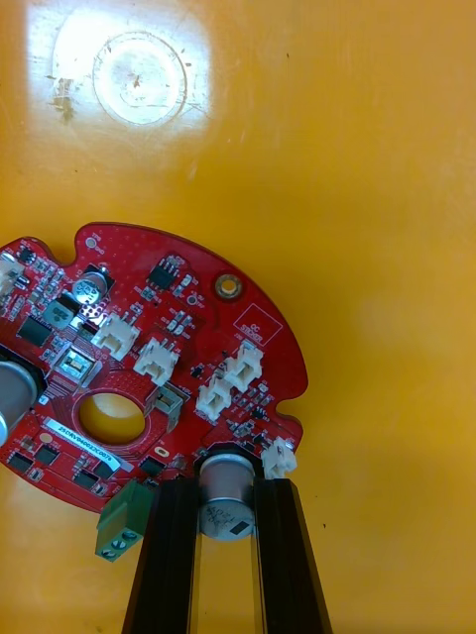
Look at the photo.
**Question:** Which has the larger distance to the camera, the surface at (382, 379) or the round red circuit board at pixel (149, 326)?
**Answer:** The surface at (382, 379) is further.

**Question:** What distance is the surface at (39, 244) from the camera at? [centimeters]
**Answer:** It's about 8.8 cm away.

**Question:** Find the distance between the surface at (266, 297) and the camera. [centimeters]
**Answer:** It's 9.3 cm away.

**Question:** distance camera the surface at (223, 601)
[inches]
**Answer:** Estimated at 5.4 in.

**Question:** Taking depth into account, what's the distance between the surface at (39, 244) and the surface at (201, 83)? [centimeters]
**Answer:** I'd say 5.2 cm.

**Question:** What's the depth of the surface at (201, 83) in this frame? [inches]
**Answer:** Estimated at 3.5 in.

